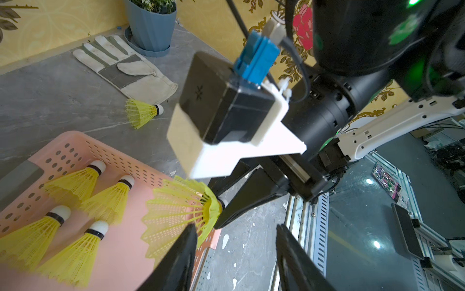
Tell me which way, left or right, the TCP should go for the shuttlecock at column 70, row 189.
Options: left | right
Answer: left
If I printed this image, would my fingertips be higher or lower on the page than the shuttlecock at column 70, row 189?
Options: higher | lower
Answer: lower
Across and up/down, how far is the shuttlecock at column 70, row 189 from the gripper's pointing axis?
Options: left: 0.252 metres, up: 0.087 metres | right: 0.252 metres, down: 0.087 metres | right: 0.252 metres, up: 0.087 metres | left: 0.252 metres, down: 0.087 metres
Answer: left: 0.252 metres, down: 0.087 metres
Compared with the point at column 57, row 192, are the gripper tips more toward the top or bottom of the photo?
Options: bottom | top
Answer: bottom
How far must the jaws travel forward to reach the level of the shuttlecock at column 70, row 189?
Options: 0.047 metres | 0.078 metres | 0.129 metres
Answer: 0.129 metres
